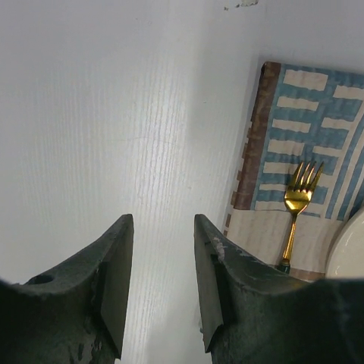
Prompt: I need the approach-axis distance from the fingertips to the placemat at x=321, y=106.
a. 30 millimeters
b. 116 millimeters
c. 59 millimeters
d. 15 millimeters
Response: b

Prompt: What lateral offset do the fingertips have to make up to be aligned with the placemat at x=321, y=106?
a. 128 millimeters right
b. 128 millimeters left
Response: a

